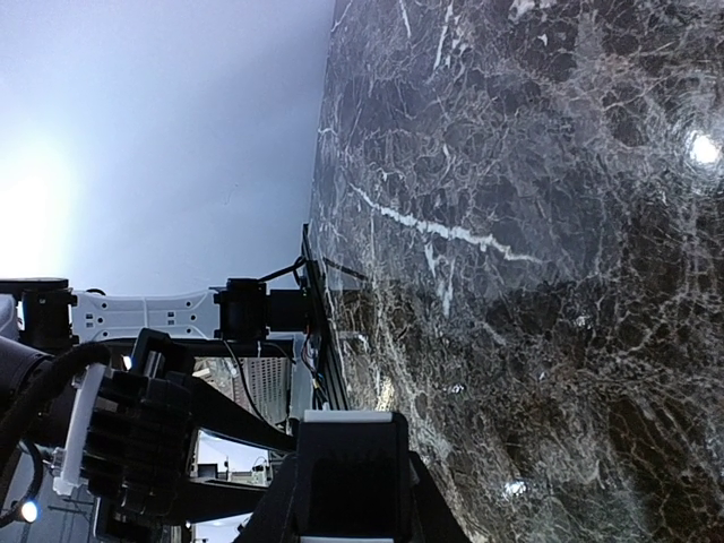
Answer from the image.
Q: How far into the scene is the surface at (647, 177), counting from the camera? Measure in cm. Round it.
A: 8
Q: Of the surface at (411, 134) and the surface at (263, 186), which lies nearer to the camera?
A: surface at (411, 134)
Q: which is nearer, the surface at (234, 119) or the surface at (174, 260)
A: surface at (234, 119)
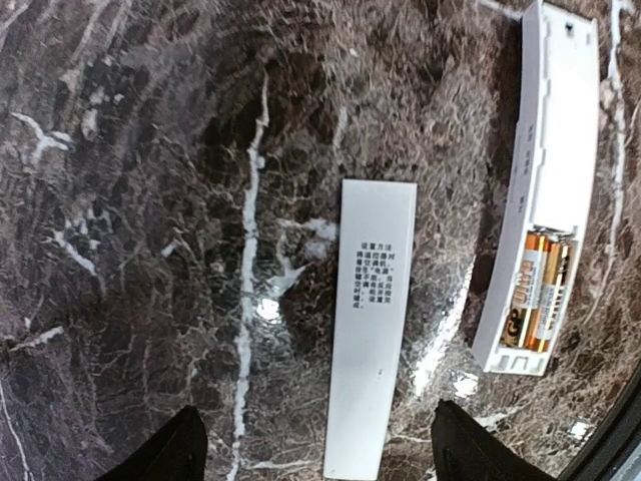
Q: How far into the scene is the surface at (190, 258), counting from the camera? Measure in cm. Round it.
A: 15
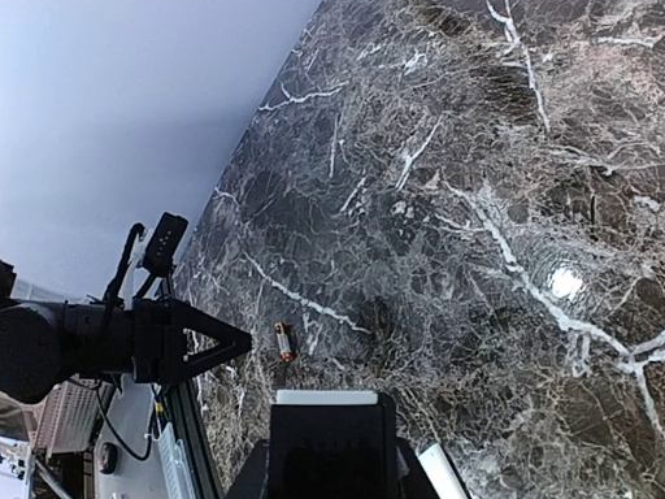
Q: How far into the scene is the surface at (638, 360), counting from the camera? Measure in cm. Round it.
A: 17
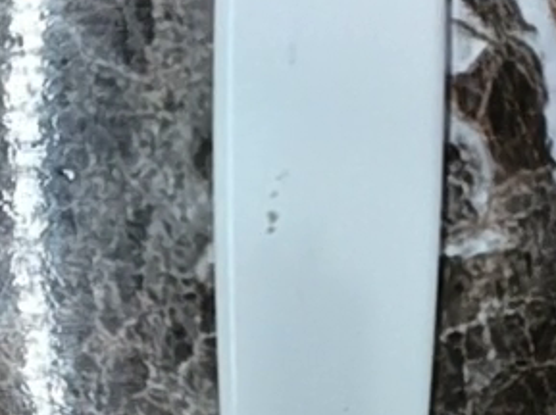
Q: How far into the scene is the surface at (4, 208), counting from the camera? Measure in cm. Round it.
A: 9
